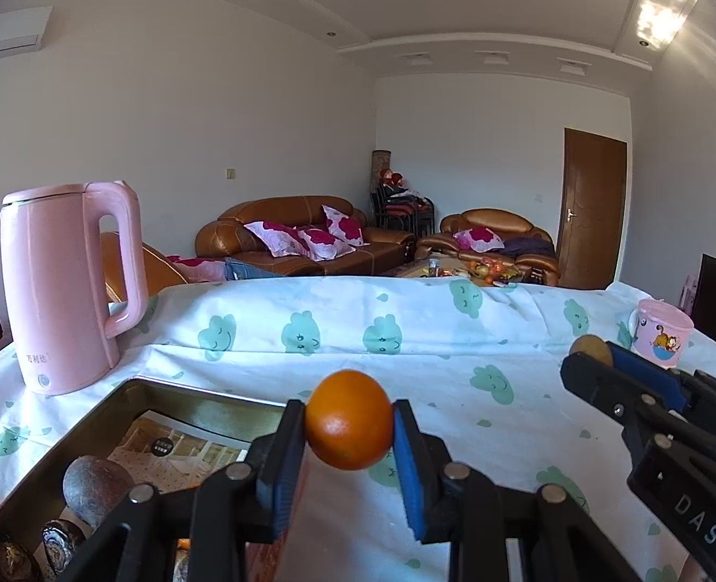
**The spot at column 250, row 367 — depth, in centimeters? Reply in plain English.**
From the viewpoint of this photo, the spot at column 250, row 367 is 31.4 centimeters away.

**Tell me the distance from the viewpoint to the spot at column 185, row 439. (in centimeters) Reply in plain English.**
Along the camera's viewing axis, the spot at column 185, row 439 is 20.1 centimeters out.

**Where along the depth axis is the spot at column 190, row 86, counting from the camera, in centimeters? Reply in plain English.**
The depth of the spot at column 190, row 86 is 194.8 centimeters.

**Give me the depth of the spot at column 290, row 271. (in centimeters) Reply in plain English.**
Looking through the camera, the spot at column 290, row 271 is about 194.2 centimeters away.

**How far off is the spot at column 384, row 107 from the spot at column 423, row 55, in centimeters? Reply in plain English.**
Measured point to point, the spot at column 423, row 55 and the spot at column 384, row 107 are 108.4 centimeters apart.

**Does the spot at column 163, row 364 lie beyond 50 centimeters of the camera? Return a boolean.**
False

